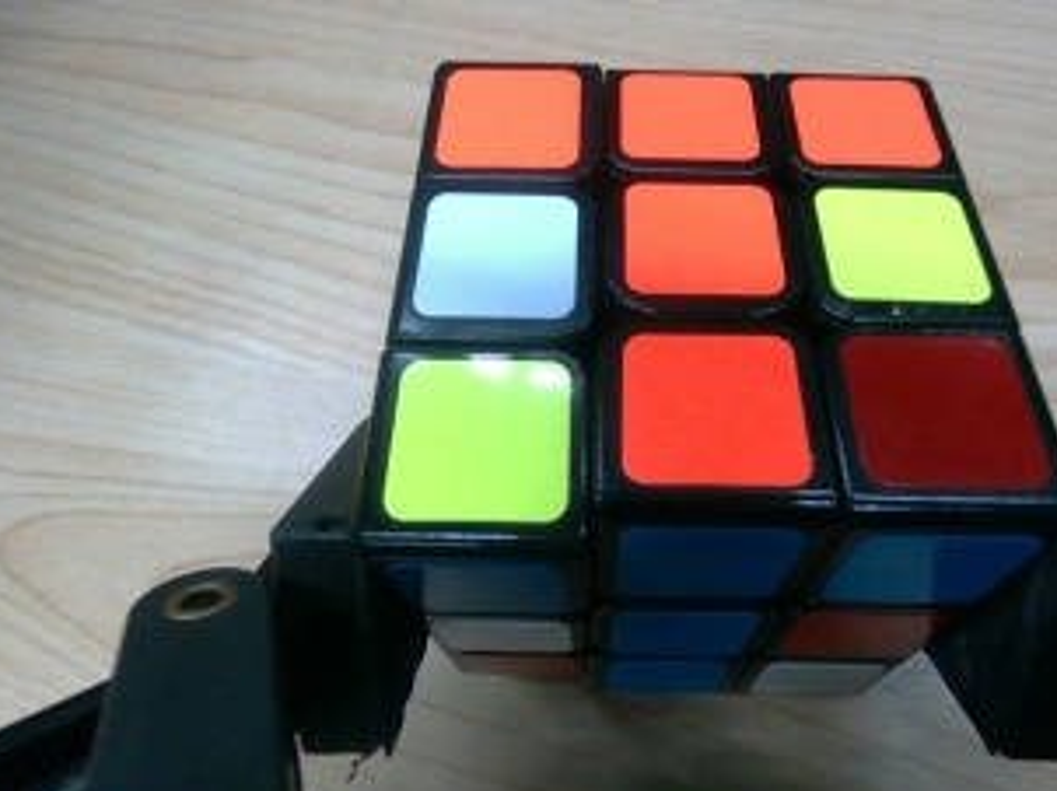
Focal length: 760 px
Query: How far does the multicoloured puzzle cube located at column 719, row 463 lie from the point of view of this shot (mm)? Number only.
Result: 57
Query: Would you mind estimating how wide the multicoloured puzzle cube located at column 719, row 463 is (mm)? Number only.
Result: 53
